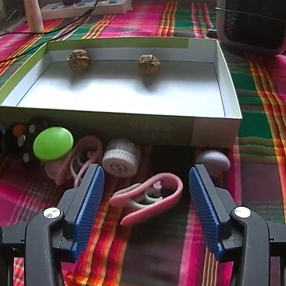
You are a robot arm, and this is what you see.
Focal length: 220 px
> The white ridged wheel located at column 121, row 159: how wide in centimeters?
2.6
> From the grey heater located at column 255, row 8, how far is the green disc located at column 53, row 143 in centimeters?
29.7
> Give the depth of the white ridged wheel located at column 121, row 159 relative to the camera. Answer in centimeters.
15.1
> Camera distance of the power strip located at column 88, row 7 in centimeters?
46.8
